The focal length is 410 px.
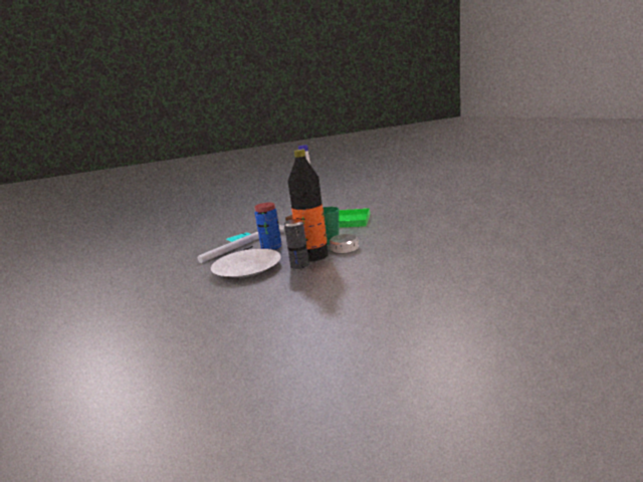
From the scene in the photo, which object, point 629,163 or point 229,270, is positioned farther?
point 629,163

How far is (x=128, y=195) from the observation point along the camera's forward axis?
2592 mm

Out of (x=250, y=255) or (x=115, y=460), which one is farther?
(x=250, y=255)

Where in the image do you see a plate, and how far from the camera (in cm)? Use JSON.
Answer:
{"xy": [245, 263], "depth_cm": 121.7}

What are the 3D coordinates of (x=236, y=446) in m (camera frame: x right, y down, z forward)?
(-0.118, 0.285, 0.570)

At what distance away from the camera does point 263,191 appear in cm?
221.3

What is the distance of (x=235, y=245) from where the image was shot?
1352mm

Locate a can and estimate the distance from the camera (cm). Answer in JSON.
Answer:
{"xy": [344, 243], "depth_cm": 119.6}

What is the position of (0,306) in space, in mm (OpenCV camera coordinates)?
(-885, 181, 1136)

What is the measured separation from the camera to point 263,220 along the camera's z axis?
1.269 m

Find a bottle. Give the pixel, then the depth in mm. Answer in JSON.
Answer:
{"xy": [307, 205], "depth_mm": 1126}

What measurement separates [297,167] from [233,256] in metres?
0.347

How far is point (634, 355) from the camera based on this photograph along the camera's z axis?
0.649m

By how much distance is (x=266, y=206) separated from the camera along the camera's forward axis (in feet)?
4.155

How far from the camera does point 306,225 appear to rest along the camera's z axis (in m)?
1.145

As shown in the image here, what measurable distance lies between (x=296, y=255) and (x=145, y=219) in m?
1.111

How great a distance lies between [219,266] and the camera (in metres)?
1.189

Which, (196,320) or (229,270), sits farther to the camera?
(229,270)

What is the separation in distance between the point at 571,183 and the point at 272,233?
1.224 metres

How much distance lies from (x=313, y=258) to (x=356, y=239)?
141 millimetres
